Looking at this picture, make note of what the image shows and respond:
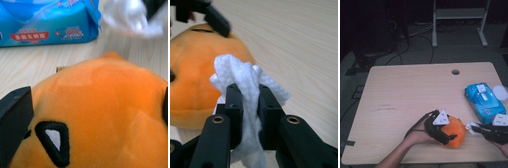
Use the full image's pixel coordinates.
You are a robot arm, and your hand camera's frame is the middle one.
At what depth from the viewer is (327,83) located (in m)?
0.247

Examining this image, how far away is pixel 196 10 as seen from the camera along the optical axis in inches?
6.85

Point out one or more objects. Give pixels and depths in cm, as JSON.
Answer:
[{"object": "crumpled white wipe", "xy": [248, 84], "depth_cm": 9.3}]

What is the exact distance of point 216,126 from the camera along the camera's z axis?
0.060m

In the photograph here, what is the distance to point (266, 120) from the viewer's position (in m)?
0.074

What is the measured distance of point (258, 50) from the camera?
1.007 feet

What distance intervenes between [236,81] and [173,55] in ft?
0.304

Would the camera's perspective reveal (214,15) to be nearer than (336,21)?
Yes

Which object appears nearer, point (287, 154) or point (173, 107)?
point (287, 154)

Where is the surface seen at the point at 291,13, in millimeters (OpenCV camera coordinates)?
(99, -192, 429)

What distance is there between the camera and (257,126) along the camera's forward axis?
8.2 cm

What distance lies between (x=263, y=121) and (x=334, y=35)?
0.336 meters

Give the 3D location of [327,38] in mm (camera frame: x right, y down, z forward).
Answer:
(150, -94, 337)

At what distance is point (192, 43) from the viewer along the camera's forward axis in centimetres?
15.3

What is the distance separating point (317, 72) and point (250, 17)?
0.244 m

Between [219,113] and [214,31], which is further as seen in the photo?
[214,31]

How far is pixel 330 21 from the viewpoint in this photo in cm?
38.8

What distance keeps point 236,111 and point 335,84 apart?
21.8cm
